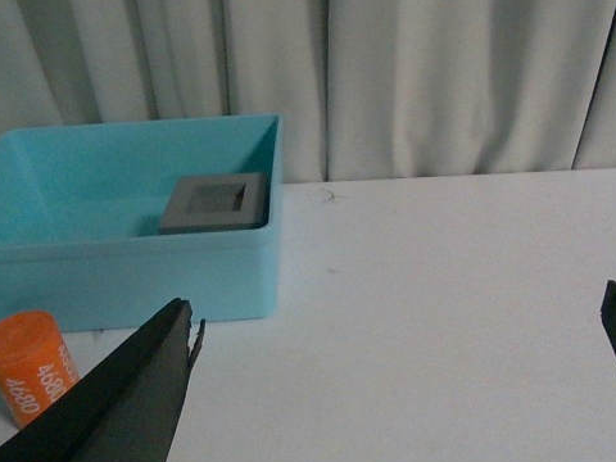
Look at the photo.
How far ahead along the tool axis is the recessed cube near (204, 202) from the TCP? Tell me briefly. Answer: Something like 338 millimetres.
Side of the recessed cube near (204, 202) with respect to the end effector: left or right? Tell me briefly. Answer: Going by the photo, left.
